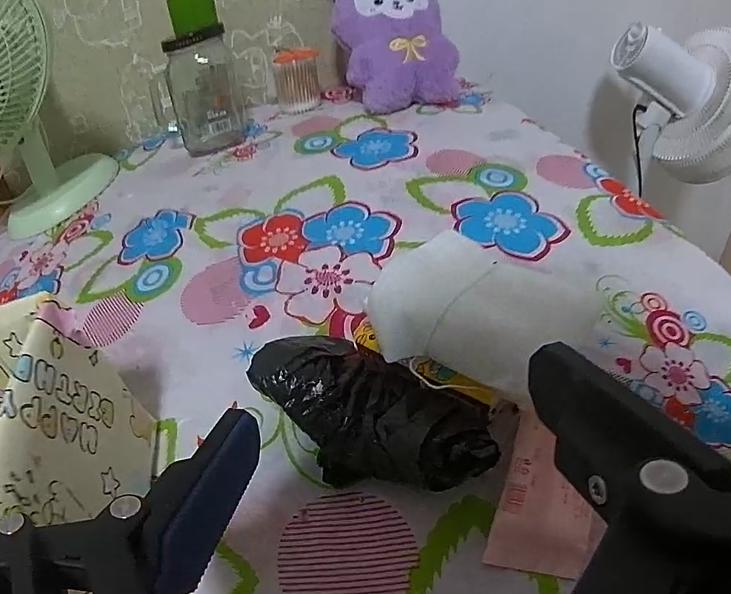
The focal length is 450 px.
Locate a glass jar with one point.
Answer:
(203, 94)

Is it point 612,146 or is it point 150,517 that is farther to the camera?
point 612,146

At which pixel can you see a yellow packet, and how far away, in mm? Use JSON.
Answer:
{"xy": [452, 377], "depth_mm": 184}

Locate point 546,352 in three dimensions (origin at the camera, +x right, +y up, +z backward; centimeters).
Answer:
(3.8, -1.2, -8.9)

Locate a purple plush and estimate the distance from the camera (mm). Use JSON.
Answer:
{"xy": [401, 35], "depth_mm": 459}

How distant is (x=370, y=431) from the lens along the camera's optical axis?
6.77 inches

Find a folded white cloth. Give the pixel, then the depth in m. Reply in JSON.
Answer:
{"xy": [482, 318], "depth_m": 0.173}

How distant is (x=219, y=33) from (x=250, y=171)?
16.5 cm

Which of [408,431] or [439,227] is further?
[439,227]

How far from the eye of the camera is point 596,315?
0.19 m

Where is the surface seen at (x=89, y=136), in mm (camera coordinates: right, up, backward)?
(-414, 230, -548)

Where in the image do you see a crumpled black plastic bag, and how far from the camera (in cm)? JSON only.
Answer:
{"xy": [379, 417], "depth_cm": 17.7}

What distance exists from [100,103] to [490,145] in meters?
0.53

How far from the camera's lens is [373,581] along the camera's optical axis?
152 mm

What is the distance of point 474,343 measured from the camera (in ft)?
0.56

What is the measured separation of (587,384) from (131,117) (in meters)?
0.67

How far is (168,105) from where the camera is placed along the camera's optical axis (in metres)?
0.56

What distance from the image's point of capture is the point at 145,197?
429 millimetres

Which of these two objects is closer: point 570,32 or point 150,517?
point 150,517

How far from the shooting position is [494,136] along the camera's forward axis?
420 millimetres

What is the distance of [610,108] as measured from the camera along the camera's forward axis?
2.370 ft

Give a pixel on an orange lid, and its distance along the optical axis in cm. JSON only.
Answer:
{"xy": [295, 56], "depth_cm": 47.0}

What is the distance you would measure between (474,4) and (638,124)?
0.32 meters
